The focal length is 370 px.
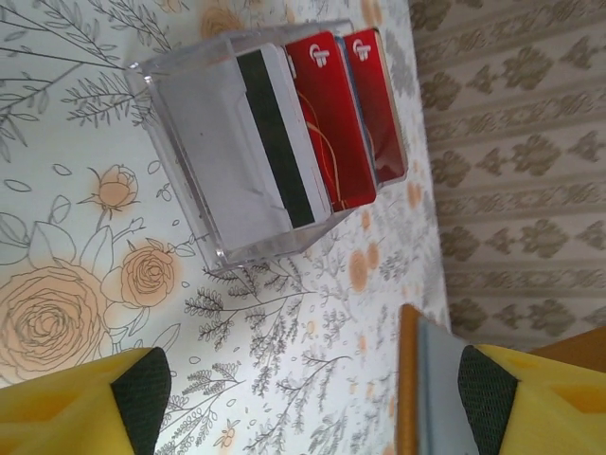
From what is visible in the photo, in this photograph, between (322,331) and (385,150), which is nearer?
(385,150)

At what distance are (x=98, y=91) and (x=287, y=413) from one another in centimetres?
20.9

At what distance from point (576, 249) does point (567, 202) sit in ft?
0.259

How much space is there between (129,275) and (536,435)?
0.146m

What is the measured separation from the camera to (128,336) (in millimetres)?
150

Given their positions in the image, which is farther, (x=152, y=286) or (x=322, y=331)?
(x=322, y=331)

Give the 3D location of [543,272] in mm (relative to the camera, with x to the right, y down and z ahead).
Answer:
(406, 76, 624)

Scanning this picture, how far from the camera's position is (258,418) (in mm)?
214

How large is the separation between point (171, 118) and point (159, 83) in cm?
1.6

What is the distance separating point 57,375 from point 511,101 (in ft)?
2.323

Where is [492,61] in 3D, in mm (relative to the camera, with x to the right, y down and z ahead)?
(315, -281, 616)

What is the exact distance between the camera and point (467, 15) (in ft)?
2.053

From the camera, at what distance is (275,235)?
0.186 m

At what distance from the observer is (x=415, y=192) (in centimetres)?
53.8

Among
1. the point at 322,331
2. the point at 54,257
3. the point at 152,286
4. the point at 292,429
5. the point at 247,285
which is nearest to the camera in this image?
the point at 54,257

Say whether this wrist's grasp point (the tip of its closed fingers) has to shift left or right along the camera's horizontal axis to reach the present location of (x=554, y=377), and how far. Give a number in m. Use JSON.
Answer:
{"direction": "right", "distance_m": 0.046}

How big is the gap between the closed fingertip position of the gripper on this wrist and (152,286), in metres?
0.098

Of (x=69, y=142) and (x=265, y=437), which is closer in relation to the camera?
(x=69, y=142)

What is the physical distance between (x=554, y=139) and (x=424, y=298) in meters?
0.337

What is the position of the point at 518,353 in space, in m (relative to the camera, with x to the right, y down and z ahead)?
(0.048, 0.028, 0.082)

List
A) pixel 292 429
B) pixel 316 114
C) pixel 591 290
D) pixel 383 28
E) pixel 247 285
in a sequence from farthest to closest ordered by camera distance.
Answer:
pixel 591 290 > pixel 383 28 > pixel 292 429 > pixel 247 285 > pixel 316 114

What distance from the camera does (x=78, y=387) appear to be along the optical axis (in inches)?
2.77

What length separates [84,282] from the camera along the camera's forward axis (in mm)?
138

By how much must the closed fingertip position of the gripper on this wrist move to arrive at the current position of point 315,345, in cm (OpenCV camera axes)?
(0.5, 5.3, 18.0)

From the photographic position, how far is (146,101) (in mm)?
167

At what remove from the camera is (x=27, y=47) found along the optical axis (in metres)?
0.128

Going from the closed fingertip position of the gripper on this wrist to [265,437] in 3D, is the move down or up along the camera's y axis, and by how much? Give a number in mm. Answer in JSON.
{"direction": "down", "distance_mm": 90}
